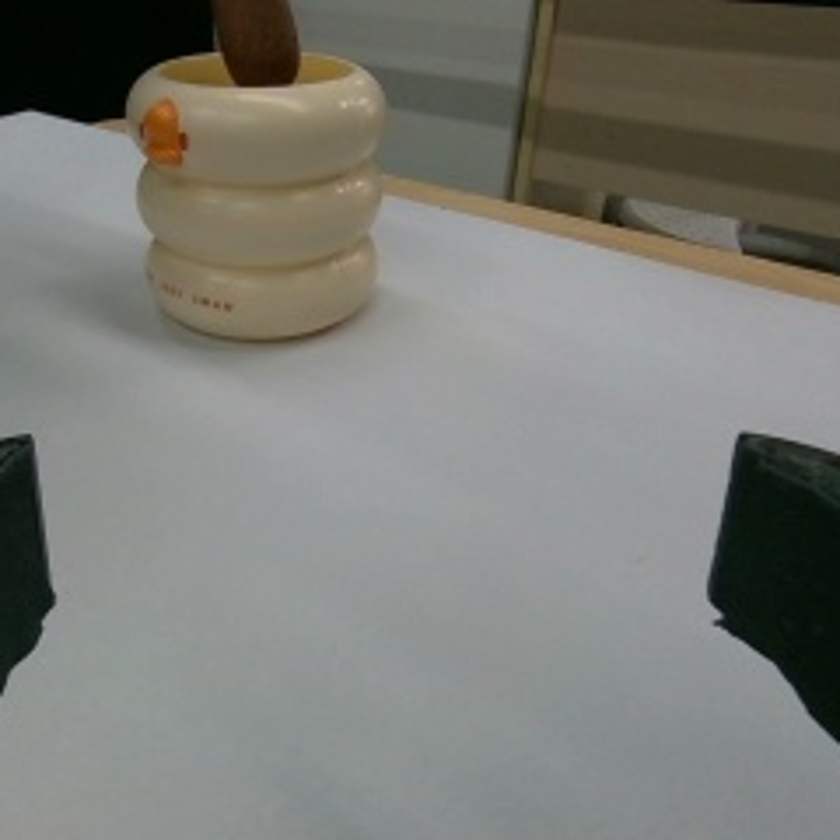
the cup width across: 96 millimeters
